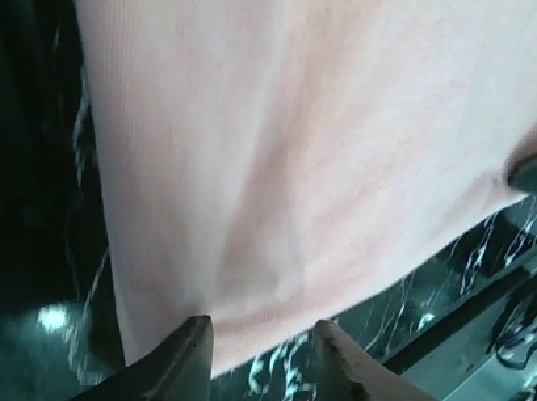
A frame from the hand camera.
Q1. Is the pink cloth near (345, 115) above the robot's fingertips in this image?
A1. yes

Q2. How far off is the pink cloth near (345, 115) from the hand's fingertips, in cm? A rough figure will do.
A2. 7 centimeters

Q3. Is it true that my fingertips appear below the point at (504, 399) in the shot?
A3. no

